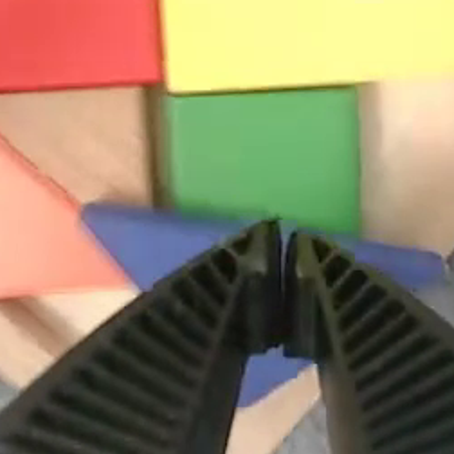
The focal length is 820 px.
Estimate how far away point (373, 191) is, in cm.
16.1
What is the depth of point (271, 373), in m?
0.157
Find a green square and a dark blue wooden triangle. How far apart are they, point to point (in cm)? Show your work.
Green square: at (258, 159), depth ≈ 15.8 cm
Dark blue wooden triangle: at (137, 229), depth ≈ 15.1 cm
Difference across the image ≈ 2.5 cm
Depth difference = 15.8 - 15.1 = 0.7 cm
Total distance = √(difference across the image² + depth difference²) = √(2.5² + 0.7²) = 2.6 cm
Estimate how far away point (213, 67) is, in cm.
15.3
